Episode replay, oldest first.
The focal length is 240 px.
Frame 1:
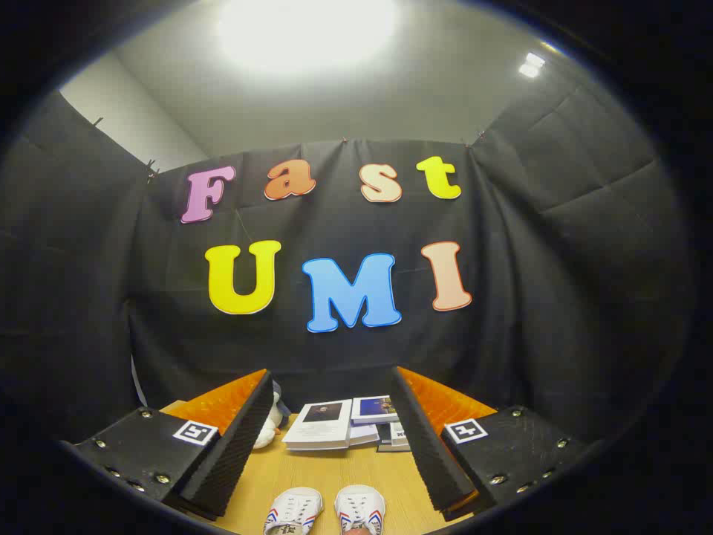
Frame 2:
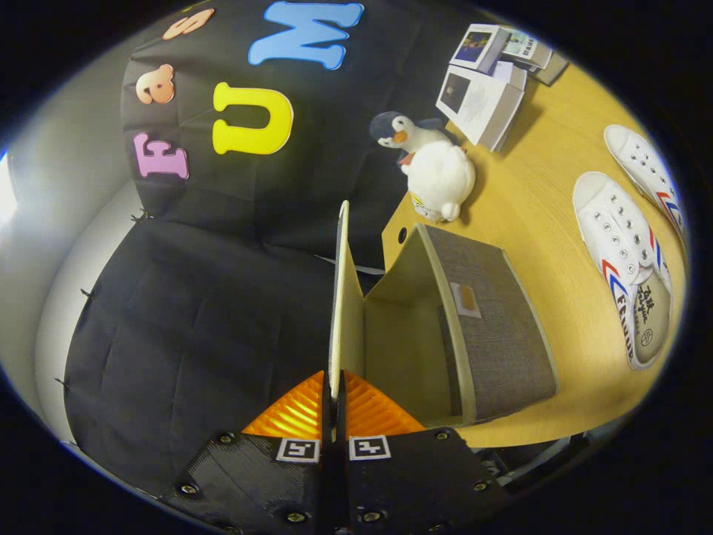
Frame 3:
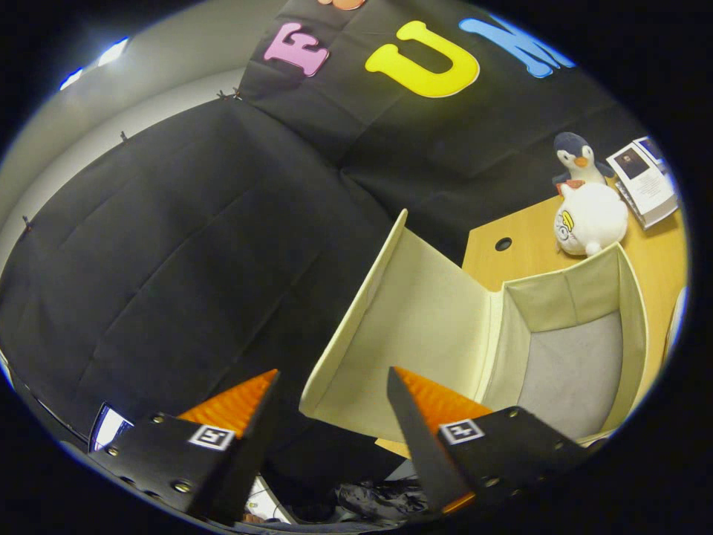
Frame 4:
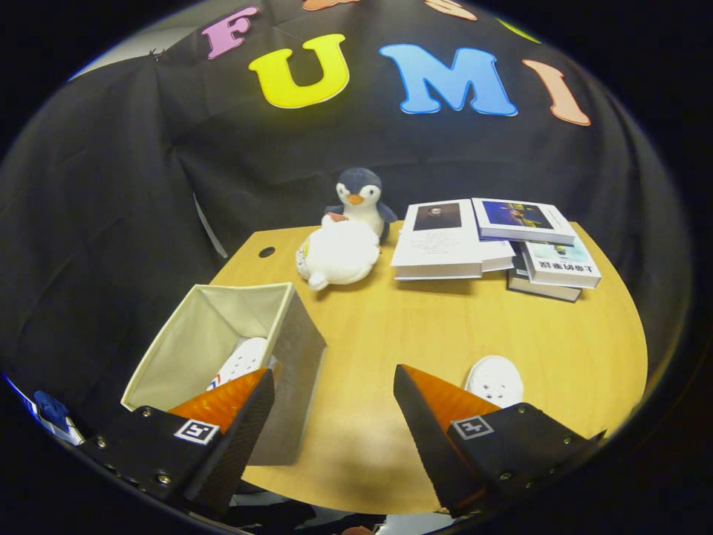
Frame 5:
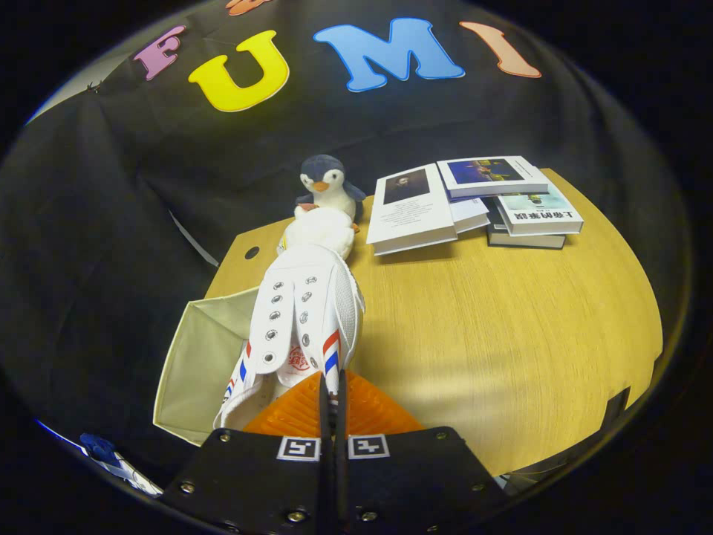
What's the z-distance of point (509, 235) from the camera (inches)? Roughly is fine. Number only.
15
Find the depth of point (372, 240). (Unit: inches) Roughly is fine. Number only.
18
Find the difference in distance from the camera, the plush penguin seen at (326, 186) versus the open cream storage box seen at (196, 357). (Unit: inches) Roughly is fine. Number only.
7
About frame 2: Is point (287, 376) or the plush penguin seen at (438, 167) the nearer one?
plush penguin seen at (438, 167)
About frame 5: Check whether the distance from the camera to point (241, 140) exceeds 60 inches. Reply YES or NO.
NO
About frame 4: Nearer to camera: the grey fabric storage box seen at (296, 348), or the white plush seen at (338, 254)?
grey fabric storage box
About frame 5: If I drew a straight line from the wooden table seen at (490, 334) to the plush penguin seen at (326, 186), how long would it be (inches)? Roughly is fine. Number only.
18
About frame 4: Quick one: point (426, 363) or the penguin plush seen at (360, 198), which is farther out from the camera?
penguin plush seen at (360, 198)
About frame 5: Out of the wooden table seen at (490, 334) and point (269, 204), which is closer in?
wooden table seen at (490, 334)
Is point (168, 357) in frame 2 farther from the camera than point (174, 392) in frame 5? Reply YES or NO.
YES
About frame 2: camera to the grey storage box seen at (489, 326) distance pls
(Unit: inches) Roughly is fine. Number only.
8
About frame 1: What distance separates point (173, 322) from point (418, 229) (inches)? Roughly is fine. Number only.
45
